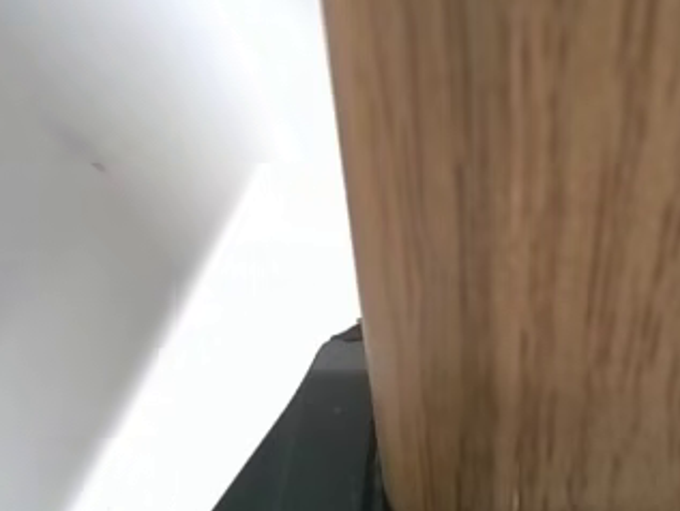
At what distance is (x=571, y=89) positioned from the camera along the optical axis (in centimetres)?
4.4

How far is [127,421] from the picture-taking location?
0.944ft

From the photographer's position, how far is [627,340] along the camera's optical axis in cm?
5.0

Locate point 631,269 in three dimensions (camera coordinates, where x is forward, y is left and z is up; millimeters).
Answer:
(48, -17, -1)

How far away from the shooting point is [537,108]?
0.148 ft

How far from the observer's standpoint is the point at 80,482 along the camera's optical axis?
26.9 cm

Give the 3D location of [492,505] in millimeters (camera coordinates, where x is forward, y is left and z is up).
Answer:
(57, -11, -17)

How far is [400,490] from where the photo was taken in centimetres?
6.1

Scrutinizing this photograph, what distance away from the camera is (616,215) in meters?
0.05

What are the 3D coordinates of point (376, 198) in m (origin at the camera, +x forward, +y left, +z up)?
(0.051, -0.002, 0.003)

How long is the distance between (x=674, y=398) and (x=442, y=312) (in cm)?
1.6

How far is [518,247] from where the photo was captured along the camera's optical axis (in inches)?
1.90

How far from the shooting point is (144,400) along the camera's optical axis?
0.968 feet
